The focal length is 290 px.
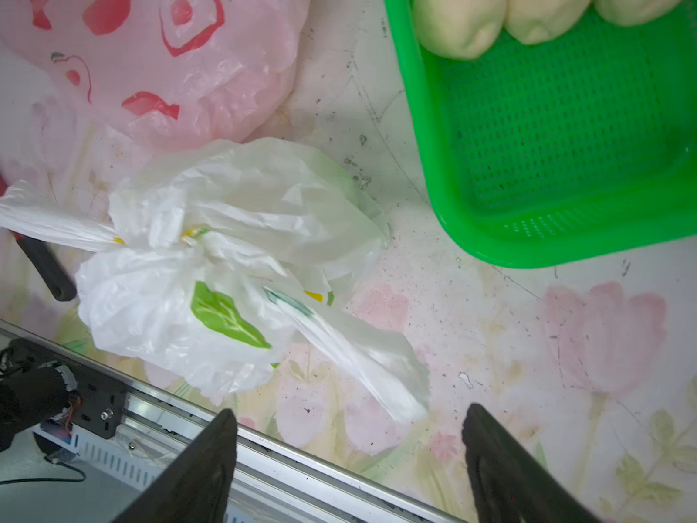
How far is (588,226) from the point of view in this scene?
0.205 metres

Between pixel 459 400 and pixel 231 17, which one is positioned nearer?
pixel 231 17

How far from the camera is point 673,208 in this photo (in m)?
0.191

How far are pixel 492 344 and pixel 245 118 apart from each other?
0.322 metres

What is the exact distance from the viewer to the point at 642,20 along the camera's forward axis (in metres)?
0.229

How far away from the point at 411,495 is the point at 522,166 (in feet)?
1.109

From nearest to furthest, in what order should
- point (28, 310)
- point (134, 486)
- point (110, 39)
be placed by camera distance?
point (110, 39), point (134, 486), point (28, 310)

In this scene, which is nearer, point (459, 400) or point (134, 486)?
point (459, 400)

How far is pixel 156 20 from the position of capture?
0.849 feet

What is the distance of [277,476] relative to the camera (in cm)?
34.9

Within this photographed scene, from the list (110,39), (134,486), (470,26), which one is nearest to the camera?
(470,26)

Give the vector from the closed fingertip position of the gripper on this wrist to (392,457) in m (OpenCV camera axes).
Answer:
(0.048, 0.149, 0.226)

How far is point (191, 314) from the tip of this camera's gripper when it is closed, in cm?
11.3

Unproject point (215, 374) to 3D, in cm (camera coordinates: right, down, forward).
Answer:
(-8.4, 6.6, 18.6)

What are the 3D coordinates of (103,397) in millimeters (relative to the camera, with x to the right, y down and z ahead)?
(-321, 166, 384)

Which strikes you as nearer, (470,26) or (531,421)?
(470,26)

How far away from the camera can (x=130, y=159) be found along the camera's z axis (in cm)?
37.6

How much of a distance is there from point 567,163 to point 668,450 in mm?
261

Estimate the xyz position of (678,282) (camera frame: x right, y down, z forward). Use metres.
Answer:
(0.296, 0.018, 0.264)

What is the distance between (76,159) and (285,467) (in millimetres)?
464

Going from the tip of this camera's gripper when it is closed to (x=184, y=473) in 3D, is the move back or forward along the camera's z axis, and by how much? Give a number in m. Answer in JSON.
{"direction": "back", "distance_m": 0.028}

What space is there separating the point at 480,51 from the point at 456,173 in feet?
0.317

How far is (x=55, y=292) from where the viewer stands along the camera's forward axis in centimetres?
38.8

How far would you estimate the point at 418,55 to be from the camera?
20.9 cm

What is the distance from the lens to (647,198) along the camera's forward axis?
229 mm

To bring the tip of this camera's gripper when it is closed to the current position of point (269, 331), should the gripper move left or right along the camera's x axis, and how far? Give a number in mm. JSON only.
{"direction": "left", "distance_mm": 46}

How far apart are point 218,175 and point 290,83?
0.178 m
